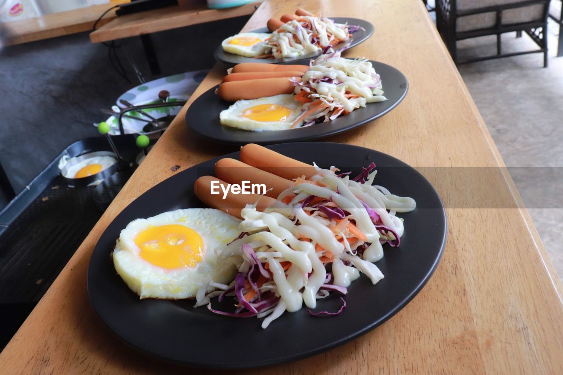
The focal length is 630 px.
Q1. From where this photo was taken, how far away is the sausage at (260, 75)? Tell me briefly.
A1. Roughly 29.2 inches from the viewpoint.

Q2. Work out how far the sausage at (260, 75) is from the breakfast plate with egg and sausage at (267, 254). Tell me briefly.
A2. roughly 13.9 inches

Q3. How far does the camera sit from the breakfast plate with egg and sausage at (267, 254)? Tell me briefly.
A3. About 17.2 inches.

